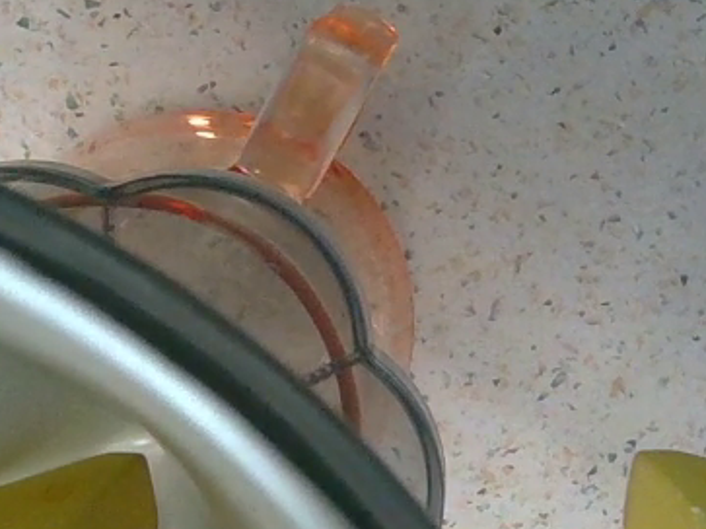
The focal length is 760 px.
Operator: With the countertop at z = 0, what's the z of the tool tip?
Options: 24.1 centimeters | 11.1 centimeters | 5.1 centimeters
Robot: 11.1 centimeters
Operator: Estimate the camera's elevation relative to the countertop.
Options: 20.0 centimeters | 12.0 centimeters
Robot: 20.0 centimeters
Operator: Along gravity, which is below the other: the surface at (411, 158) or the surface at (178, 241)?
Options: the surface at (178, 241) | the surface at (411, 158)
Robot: the surface at (411, 158)
